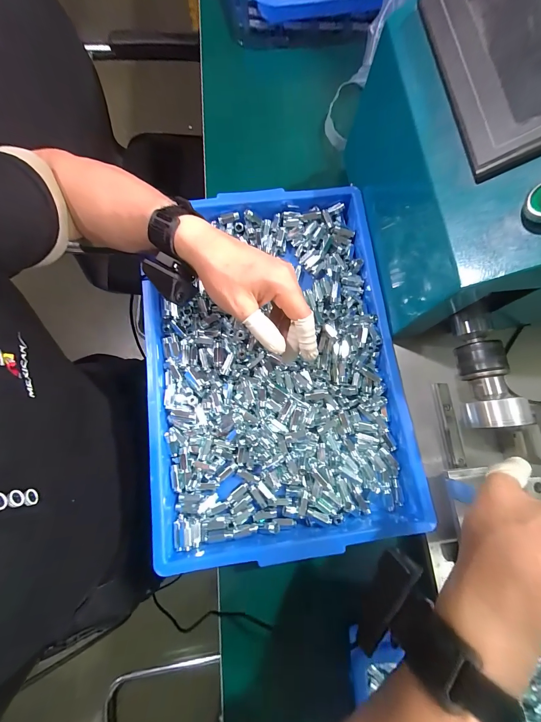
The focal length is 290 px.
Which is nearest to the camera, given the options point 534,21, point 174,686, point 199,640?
point 534,21

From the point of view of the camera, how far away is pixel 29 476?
0.221 m

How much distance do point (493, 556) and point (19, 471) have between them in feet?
1.110

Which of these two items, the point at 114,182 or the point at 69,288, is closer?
the point at 114,182

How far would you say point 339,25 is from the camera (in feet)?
1.631

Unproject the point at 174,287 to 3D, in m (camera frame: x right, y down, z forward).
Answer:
(-0.098, -0.075, 0.296)

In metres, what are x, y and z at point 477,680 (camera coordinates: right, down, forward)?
(0.117, 0.181, 0.164)

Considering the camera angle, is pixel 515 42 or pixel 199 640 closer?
pixel 515 42

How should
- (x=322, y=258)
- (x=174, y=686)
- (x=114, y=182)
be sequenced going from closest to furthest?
1. (x=114, y=182)
2. (x=322, y=258)
3. (x=174, y=686)

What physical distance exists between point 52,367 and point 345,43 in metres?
0.698

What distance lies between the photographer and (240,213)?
387 millimetres

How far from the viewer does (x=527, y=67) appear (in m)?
0.218

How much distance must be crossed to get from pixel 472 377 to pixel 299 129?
0.537 m

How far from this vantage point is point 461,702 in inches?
6.38

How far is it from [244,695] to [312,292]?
456mm

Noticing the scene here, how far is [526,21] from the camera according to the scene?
22.3 cm

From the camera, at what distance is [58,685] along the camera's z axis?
0.873 m

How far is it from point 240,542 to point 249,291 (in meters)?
0.263

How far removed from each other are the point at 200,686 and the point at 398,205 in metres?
1.280

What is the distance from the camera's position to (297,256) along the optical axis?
0.404 meters

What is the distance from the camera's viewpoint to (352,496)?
0.338 meters

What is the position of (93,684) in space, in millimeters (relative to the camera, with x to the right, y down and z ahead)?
(-532, 974, 876)

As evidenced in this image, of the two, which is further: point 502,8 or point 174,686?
point 174,686
